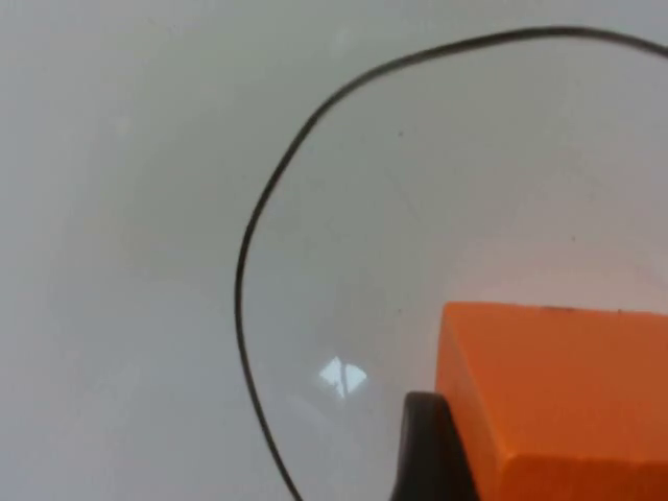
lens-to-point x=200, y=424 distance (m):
0.132
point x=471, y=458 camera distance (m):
0.089
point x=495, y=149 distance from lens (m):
0.112
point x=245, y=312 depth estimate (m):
0.124
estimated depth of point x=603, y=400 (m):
0.084
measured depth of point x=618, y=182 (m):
0.113
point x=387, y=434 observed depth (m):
0.130
